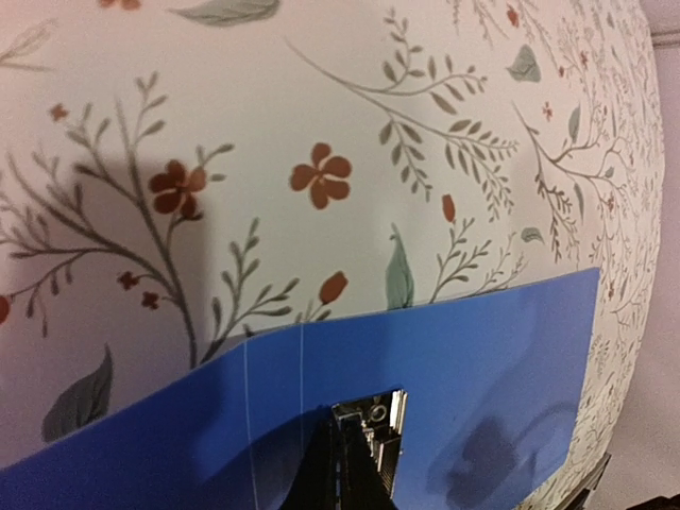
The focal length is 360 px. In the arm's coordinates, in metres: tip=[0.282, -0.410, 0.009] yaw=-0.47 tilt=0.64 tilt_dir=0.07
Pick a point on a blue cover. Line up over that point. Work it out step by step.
Blue cover: at (490, 367)
Where the gripper would land: (323, 424)
Gap right in the picture ≈ 0.083 m
Gap up in the picture ≈ -0.004 m
Picture right, in the arm's axes = (cos(yaw), sin(yaw)) = (cos(-0.47), sin(-0.47)) = (0.892, -0.453)
Picture up, in the arm's axes = (-sin(yaw), cos(yaw)) = (0.453, 0.892)
Move = gap right × picture right + gap up × picture up = 0.083 × (0.892, -0.453) + (-0.004) × (0.453, 0.892) = (0.072, -0.041) m
New position = tip + move = (0.282, -0.410) + (0.072, -0.041) = (0.354, -0.451) m
Distance to move = √(0.072² + (-0.041)²) = 0.083 m
Lined up already (within 0.02 m)? 0.083 ≥ 0.02, so no
